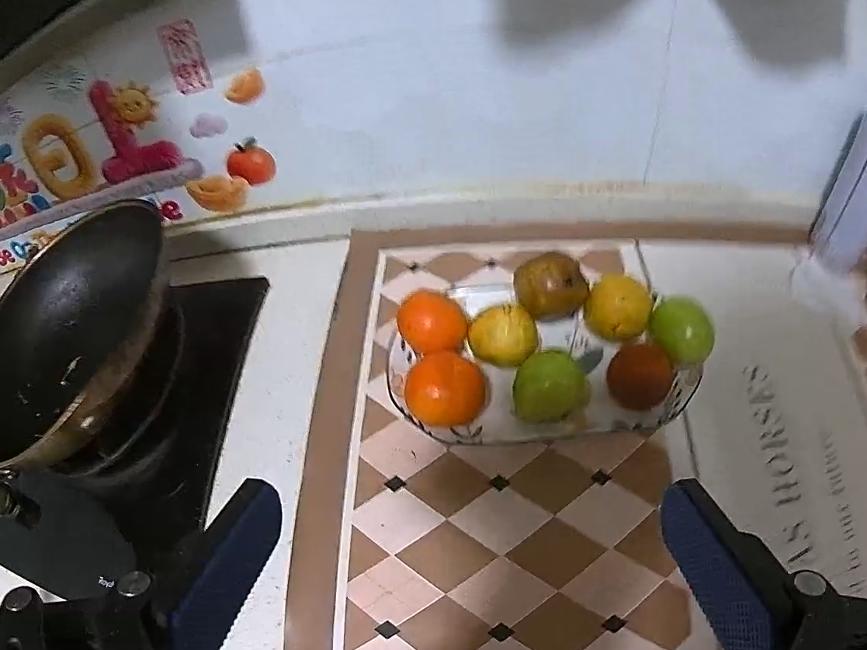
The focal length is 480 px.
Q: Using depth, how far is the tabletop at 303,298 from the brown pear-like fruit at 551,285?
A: Taking depth into account, the tabletop and the brown pear-like fruit at 551,285 are 10.6 inches apart.
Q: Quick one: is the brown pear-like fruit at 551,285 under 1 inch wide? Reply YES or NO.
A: NO
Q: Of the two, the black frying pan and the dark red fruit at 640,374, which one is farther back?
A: In this photo, of the black frying pan and the dark red fruit at 640,374, the more distant one is the black frying pan.
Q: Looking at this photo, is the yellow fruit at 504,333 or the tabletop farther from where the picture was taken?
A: Of the yellow fruit at 504,333 and the tabletop, the camera is farther from the tabletop.
